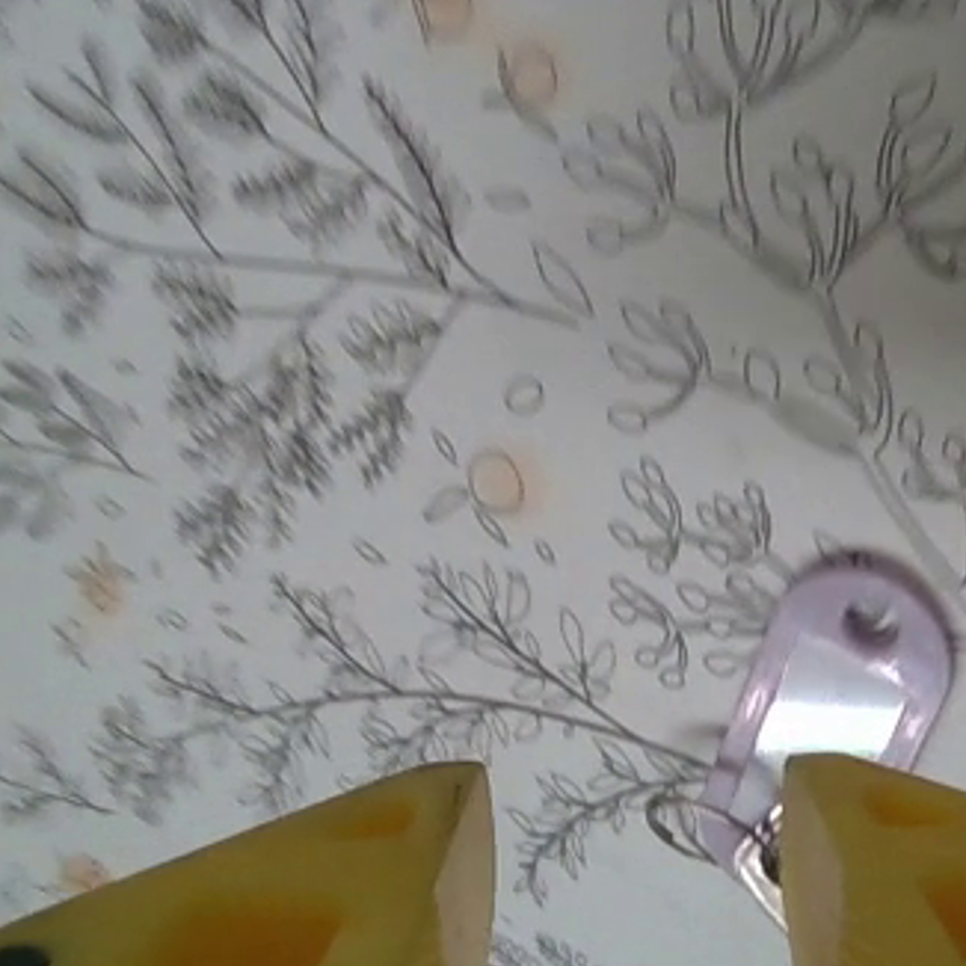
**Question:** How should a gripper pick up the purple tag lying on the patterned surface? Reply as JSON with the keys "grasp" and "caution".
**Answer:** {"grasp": "pinch the plastic body by its two long sides", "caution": "grip gently and keep the metal ring from snagging"}

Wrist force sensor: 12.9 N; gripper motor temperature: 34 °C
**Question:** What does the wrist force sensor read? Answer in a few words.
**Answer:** 12.9 N

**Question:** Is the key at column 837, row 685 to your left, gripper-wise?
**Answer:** No.

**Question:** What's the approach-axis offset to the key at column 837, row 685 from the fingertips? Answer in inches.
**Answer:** 1.6 inches.

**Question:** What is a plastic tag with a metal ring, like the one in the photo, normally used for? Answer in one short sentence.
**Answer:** It is normally used to label keys and keep them together.

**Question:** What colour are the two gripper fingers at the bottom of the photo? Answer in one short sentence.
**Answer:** The gripper fingers are mostly yellow.

